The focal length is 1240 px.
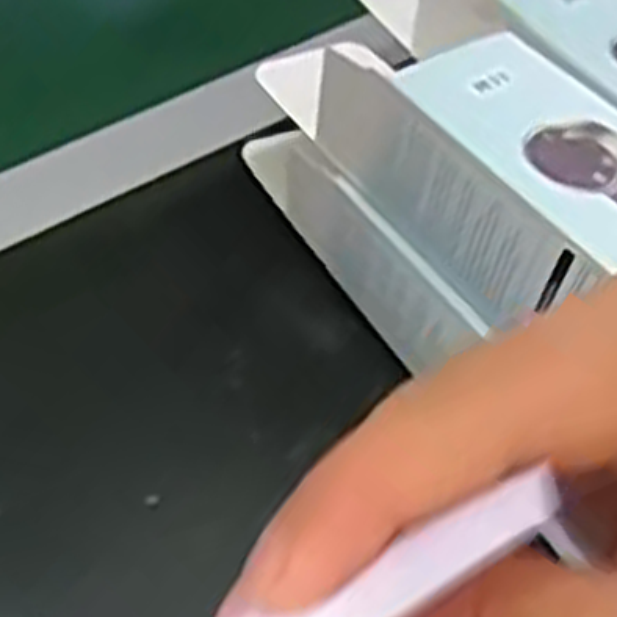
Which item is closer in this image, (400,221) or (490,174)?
(490,174)

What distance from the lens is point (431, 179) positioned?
39.3cm

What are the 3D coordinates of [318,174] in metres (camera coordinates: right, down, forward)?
(0.003, -0.048, 0.449)

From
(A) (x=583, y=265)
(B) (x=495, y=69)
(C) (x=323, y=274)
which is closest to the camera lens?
(A) (x=583, y=265)

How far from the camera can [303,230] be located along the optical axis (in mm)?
491

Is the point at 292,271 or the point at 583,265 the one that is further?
the point at 292,271

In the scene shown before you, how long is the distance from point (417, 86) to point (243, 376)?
0.432 feet

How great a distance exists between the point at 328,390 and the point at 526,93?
0.433ft

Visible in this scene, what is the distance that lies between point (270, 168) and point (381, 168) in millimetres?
100

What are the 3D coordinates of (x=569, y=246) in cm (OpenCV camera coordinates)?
(7.2, -1.7, 35.7)

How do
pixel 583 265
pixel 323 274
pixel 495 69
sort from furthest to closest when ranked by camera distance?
pixel 323 274, pixel 495 69, pixel 583 265

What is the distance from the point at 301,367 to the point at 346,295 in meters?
0.04

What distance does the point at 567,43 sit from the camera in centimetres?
41.6

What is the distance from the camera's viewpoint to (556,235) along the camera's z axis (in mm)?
361

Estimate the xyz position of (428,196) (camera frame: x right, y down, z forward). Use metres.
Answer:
(0.037, -0.035, 0.399)

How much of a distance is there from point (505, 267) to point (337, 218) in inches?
3.39

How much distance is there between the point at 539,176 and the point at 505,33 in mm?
67

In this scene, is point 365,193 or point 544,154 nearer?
point 544,154

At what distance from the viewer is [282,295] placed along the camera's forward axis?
18.95 inches

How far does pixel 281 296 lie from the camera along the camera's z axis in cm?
48.1

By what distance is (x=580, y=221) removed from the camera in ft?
1.18

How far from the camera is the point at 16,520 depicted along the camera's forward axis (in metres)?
0.41

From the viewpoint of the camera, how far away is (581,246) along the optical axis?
0.35m
